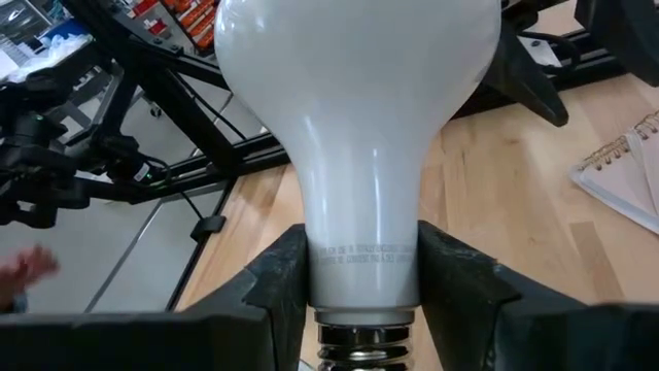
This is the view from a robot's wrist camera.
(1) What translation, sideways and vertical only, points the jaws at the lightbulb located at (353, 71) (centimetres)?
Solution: 0.4 cm left / 5.3 cm up
